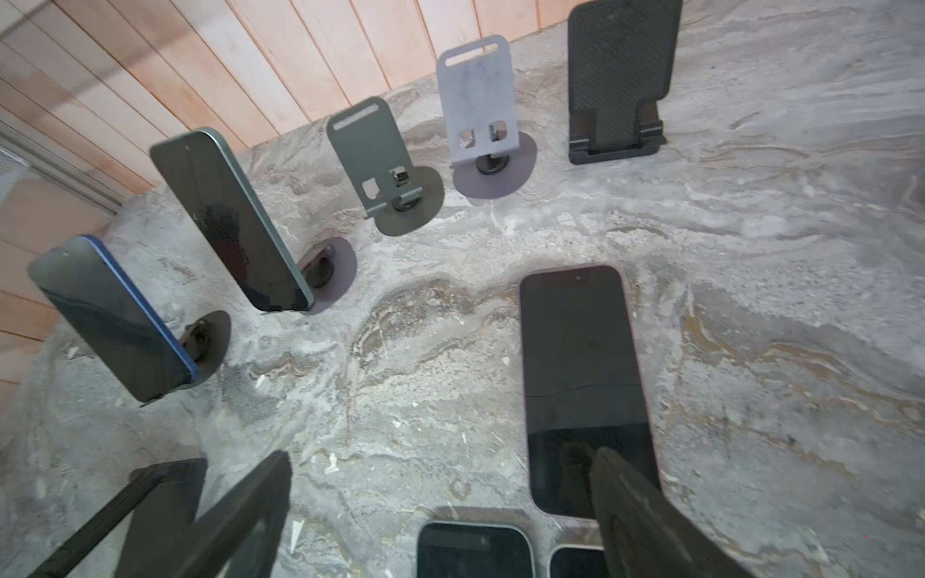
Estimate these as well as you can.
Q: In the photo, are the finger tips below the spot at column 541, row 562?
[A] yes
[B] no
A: B
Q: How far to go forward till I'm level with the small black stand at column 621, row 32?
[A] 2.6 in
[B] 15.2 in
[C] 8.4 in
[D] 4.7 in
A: C
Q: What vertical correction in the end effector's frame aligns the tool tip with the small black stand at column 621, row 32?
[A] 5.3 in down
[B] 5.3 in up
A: B
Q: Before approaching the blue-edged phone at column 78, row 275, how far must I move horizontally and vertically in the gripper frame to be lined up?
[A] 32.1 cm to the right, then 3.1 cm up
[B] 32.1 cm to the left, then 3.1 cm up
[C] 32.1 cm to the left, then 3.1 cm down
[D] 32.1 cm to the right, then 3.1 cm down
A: C
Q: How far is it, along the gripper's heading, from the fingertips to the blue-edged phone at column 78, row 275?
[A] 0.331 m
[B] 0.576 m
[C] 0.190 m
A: C
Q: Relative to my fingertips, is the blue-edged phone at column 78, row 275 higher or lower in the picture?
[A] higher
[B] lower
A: A
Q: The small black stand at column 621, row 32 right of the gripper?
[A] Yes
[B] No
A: A
